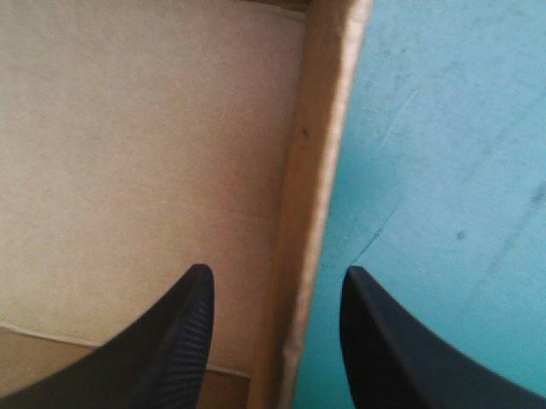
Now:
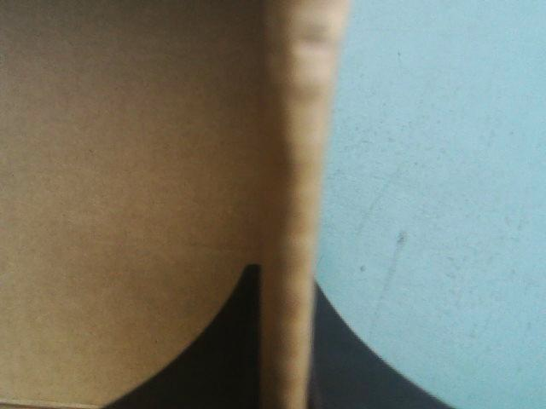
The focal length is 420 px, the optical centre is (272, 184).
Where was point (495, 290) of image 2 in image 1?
out of view
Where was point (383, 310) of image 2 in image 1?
[478, 305]
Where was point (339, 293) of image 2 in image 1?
[411, 271]
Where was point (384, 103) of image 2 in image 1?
out of view
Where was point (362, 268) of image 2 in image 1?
[458, 238]
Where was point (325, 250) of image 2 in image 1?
[400, 203]
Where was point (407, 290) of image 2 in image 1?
[527, 281]
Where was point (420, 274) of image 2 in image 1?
out of view
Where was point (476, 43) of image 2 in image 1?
out of view
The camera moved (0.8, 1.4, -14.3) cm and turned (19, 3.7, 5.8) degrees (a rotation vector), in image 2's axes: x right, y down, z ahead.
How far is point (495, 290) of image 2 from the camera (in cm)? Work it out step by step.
Same point in image 1: out of view, so can't triangulate
Estimated depth ≈ 31.7 cm
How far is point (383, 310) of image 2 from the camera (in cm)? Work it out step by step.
Same point in image 1: (478, 305)
Lens distortion: small
Without the rotation = (478, 305) rotated by (-19, -3.7, -5.8) degrees = (495, 446)
Disparity in y = 446 - 310 = 136 px
Pixels from centre = 446 - 184 = 262 px
Depth = (focal length * move down - pixels from centre * move ahead) / disparity = (420 * 1.4 - 262 * (-14.3)) / 136 = (588 - (-3746.6)) / 136 = 4334.6 / 136 = 31.9 cm
